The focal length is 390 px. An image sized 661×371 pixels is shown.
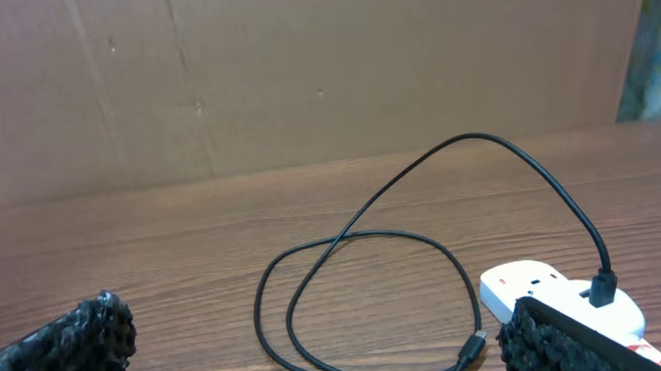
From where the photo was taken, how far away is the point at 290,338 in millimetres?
321

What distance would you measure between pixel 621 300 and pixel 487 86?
0.42 m

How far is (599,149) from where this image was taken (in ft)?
1.83

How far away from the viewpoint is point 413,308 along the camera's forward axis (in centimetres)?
33.8

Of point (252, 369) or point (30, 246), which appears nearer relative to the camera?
point (252, 369)

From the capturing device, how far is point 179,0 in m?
0.53

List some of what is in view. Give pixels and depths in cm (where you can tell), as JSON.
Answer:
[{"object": "charger", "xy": [604, 288], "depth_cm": 23.9}, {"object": "socket", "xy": [548, 286]}, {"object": "plain brown creased board", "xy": [302, 69], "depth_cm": 57.5}]

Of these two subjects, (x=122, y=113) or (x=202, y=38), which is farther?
(x=122, y=113)

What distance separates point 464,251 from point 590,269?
0.353 ft

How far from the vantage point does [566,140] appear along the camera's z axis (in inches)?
23.61

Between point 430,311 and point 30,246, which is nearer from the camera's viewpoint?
point 430,311

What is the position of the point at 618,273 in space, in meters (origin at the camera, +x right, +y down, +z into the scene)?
(0.252, 0.077, 0.342)

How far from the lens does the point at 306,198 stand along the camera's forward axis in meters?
0.53

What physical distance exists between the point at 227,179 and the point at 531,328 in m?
0.58

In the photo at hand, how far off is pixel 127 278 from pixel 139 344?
4.30 inches

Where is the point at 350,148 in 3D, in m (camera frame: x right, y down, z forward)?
(0.032, -0.061, 0.632)

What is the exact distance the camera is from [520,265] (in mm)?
332

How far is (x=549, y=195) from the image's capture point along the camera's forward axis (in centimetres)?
46.7
